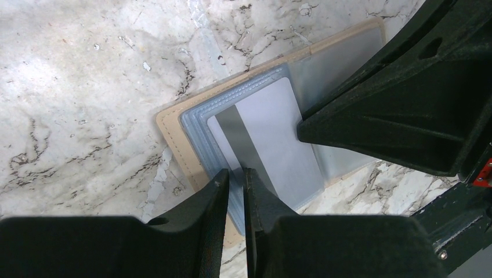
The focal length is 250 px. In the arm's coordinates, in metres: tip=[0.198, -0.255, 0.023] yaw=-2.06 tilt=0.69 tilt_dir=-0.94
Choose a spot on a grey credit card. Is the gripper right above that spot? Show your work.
Grey credit card: at (272, 133)
Going straight down, the gripper lands at: (234, 171)
Error right in the image ≈ 0.025 m
Error up in the image ≈ 0.021 m
Image right, in the arm's axes = (cos(yaw), sin(yaw)) = (cos(-2.06), sin(-2.06)) = (-0.470, -0.883)
Image up, in the arm's axes = (-sin(yaw), cos(yaw)) = (0.883, -0.470)
Move = error right × image right + error up × image up = 0.025 × (-0.470, -0.883) + 0.021 × (0.883, -0.470) = (0.007, -0.032) m
Goal = tip + move = (0.198, -0.255) + (0.007, -0.032) = (0.205, -0.287) m
Distance to move = √(0.007² + (-0.032)²) = 0.033 m
Lined up (within 0.02 m)? 0.033 ≥ 0.02, so no
